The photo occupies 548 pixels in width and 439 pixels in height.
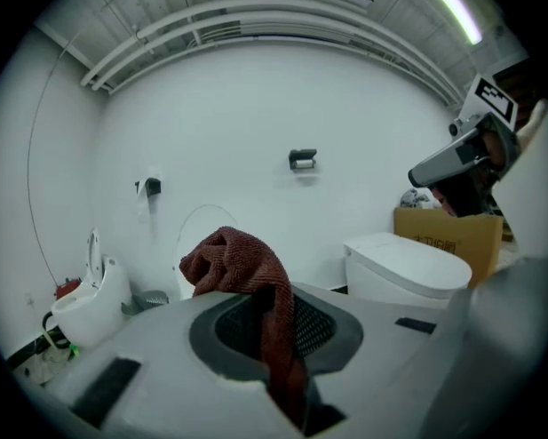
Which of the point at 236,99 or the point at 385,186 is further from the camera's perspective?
the point at 385,186

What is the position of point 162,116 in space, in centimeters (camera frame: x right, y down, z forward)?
(-95.4, -87.4, 76.2)

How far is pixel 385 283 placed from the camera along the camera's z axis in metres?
0.46

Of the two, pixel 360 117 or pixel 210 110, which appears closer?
pixel 210 110

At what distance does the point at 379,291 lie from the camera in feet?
1.64

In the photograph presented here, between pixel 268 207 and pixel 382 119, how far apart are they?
1408 mm

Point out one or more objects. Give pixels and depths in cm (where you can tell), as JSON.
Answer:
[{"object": "cloth", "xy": [240, 266]}, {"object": "toilet", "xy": [201, 235], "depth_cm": 55.3}]

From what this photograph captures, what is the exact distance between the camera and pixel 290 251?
93.5cm

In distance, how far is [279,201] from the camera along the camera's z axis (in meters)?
0.90

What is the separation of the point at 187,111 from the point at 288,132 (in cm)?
83.4

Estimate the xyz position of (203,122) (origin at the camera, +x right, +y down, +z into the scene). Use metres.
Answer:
(-0.528, -0.734, 0.806)

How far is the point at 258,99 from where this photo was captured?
2.698ft

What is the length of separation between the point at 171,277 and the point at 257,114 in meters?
1.44

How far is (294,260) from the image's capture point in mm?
942

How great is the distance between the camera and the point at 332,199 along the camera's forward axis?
92.8cm

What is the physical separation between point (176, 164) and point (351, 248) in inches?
51.91

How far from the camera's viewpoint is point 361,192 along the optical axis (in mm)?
942
